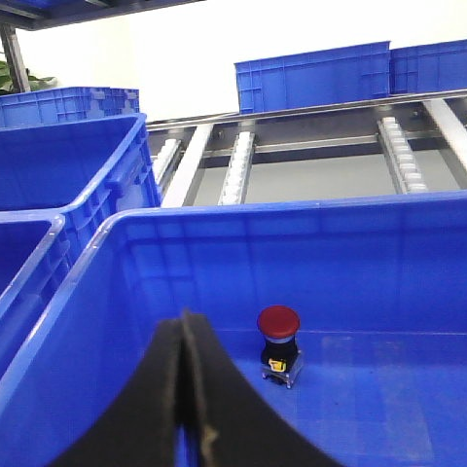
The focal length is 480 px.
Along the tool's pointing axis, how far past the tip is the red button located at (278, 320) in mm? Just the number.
279

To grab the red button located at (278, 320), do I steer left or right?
right

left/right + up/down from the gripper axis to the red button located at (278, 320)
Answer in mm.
right: 94 / down: 167

